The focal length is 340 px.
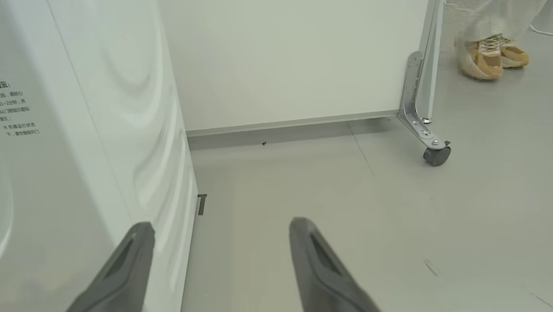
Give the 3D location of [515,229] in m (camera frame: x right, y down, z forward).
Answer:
(0.480, 0.151, 0.748)

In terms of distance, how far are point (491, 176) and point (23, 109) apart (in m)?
0.969

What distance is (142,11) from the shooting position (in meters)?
0.494

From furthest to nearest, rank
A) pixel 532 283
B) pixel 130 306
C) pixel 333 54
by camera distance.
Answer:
pixel 333 54 > pixel 532 283 > pixel 130 306

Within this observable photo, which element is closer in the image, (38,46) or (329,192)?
(38,46)

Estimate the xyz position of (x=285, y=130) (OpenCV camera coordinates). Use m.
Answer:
(0.025, -0.081, 1.131)

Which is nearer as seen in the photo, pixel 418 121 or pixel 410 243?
pixel 410 243

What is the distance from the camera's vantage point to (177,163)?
0.656 meters

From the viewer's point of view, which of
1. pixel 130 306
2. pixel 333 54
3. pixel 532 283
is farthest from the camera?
pixel 333 54

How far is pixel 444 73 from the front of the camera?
56.04 inches

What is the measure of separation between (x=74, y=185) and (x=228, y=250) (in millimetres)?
461

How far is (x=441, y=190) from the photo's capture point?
2.814 ft

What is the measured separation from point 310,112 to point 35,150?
2.623 feet

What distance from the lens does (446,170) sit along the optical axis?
0.923 meters

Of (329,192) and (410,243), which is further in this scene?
(329,192)

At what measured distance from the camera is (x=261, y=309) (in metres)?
0.592

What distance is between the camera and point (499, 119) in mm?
1114

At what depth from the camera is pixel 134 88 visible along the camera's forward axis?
0.441 m

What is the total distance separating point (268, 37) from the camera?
0.869m

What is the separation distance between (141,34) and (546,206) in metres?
0.878

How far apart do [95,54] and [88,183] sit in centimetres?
13.4

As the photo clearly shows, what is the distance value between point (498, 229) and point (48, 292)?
0.820 metres

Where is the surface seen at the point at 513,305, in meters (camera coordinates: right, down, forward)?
(0.392, 0.248, 0.601)
